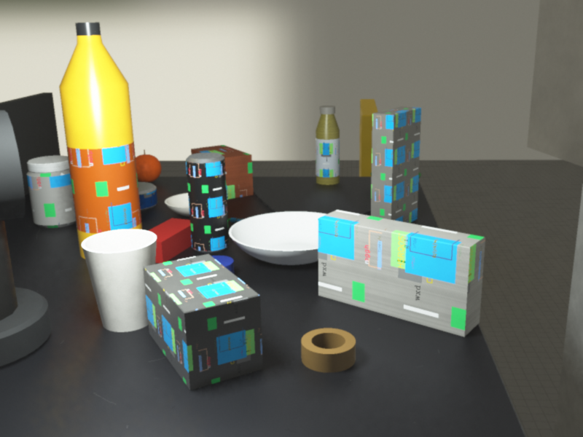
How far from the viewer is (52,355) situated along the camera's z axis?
625mm

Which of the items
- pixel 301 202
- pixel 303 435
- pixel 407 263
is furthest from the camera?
pixel 301 202

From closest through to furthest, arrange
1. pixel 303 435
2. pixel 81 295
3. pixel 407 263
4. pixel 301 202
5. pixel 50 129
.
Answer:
pixel 303 435 → pixel 407 263 → pixel 81 295 → pixel 301 202 → pixel 50 129

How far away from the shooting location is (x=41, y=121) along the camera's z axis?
1288mm

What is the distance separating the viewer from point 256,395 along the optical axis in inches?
21.66

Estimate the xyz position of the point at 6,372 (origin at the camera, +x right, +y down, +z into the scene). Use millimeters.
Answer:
(-265, 143, 595)

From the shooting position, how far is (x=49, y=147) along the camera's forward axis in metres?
1.323

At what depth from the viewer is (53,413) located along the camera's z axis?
53.1 centimetres

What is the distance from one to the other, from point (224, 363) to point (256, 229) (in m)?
0.372

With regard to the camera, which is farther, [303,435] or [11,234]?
[11,234]

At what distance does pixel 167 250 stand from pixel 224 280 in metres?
0.284

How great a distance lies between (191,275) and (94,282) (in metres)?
0.114

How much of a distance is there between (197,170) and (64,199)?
0.931 ft

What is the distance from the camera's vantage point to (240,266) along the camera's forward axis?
2.758 ft

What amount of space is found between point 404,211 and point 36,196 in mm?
576

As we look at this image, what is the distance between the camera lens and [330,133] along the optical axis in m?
1.223

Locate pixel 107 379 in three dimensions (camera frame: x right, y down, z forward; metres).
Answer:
(-0.167, 0.146, 0.579)

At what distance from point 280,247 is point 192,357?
14.32 inches

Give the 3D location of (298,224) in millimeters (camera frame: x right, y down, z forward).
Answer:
(10, 9, 942)

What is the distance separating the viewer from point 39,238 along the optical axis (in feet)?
3.187

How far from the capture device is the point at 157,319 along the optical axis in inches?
24.57

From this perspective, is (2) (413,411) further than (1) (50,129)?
No

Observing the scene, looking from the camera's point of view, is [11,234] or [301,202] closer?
[11,234]
